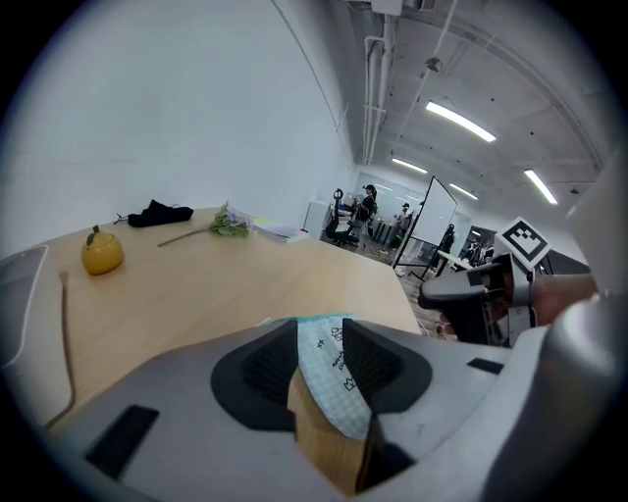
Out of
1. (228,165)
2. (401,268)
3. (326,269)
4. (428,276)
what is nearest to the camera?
(326,269)

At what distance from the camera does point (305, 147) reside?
57.25 inches

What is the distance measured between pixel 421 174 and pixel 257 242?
226.32 inches

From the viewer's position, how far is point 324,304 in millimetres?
299

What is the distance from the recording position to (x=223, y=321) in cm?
19.0

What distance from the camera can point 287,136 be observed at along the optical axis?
3.537 ft

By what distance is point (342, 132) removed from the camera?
2.375 metres

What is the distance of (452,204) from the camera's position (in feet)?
6.460

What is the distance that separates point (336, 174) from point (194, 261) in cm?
331.9

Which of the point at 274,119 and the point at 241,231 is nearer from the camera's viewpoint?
the point at 241,231

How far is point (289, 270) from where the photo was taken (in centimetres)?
38.8

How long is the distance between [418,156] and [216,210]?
18.813 ft

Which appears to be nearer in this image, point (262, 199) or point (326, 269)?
point (326, 269)

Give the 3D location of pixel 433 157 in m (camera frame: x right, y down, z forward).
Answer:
(3.811, -3.025, 3.658)

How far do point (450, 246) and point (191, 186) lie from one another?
5478 millimetres

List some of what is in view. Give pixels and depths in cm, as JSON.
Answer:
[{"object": "pouch", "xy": [329, 378], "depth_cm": 14.3}]

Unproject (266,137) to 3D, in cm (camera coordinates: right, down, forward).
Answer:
(-36.1, -79.4, 87.7)

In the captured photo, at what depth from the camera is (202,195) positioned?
0.637m
